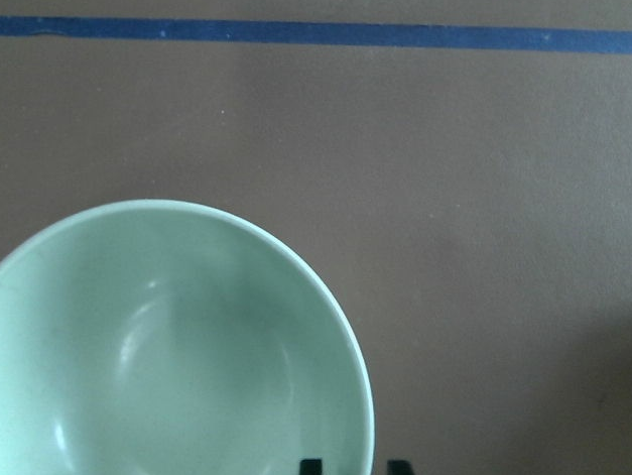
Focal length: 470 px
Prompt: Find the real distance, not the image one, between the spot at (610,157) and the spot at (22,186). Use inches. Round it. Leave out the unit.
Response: 10

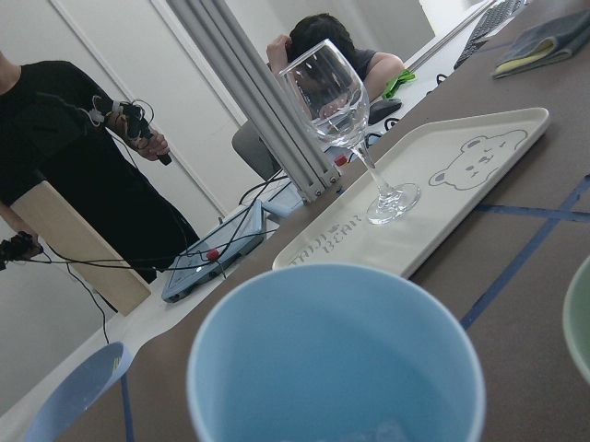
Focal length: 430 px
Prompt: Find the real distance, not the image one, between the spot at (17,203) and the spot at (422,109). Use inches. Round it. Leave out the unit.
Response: 37

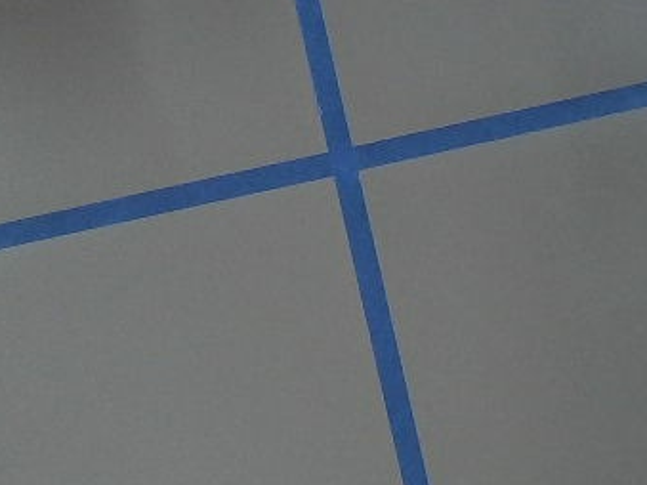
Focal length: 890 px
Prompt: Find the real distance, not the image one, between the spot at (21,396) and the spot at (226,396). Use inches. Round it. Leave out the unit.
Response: 3

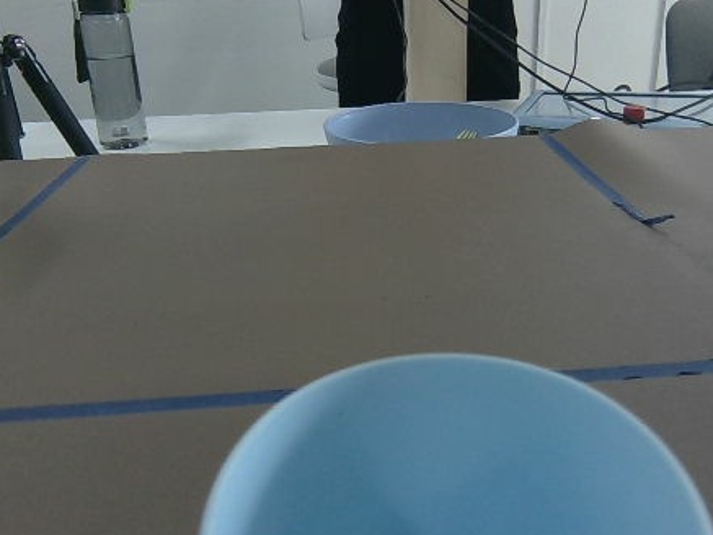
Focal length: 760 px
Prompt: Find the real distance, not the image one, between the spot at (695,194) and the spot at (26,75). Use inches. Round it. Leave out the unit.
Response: 26

